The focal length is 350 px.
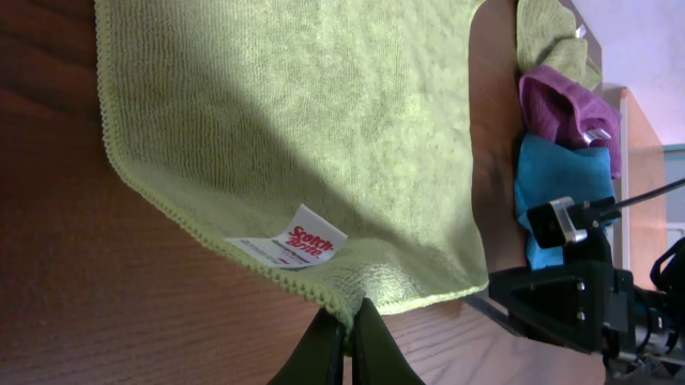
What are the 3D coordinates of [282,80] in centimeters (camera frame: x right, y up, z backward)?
(-3.5, 6.2, -19.0)

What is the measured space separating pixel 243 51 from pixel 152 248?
0.104 meters

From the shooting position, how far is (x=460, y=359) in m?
0.338

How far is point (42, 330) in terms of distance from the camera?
12.3cm

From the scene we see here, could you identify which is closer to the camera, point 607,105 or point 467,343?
point 467,343

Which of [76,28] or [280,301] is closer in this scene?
[76,28]

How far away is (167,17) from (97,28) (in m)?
0.028

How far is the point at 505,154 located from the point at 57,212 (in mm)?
422

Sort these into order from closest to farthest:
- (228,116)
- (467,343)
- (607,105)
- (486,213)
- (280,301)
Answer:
(228,116) → (280,301) → (467,343) → (486,213) → (607,105)

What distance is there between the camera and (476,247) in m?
0.336

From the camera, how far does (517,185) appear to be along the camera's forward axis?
429mm

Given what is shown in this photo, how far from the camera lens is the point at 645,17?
0.744 meters

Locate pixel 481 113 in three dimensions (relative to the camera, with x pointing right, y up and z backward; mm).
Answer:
(145, 86, -373)

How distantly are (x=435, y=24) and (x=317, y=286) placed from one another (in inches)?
11.11

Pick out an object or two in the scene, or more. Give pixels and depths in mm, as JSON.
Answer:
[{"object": "cloth", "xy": [320, 127], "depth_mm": 208}]

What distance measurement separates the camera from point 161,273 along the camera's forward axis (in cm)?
15.1

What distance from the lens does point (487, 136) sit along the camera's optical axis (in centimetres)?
38.3

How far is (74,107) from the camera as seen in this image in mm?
130
